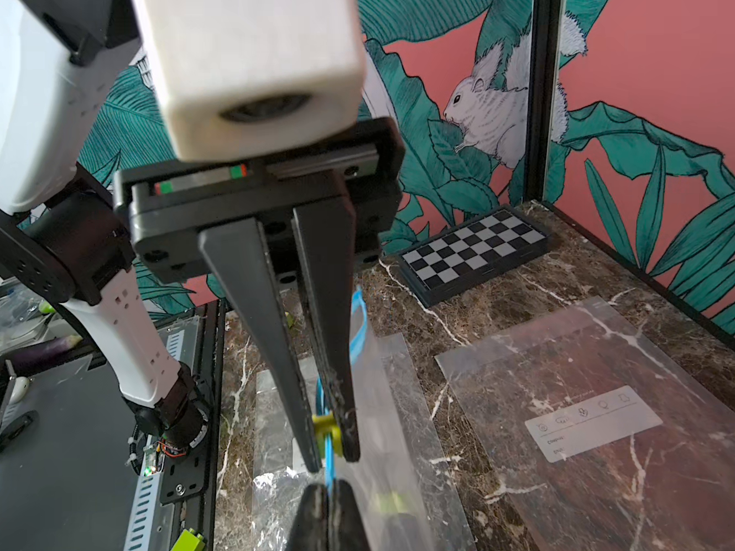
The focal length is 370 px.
Please tell me the depth of point (697, 230) as seen from the camera. [mm] Format: JSON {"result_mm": 564}
depth of point (616, 334)
[mm] Format: JSON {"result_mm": 571}
Estimate, in the real 3D scene, the distance from point (507, 467) to point (616, 334). [mm] Format: JSON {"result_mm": 250}
Judging by depth only, is point (507, 467) nearer to the viewer than point (344, 195)? Format: JSON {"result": false}
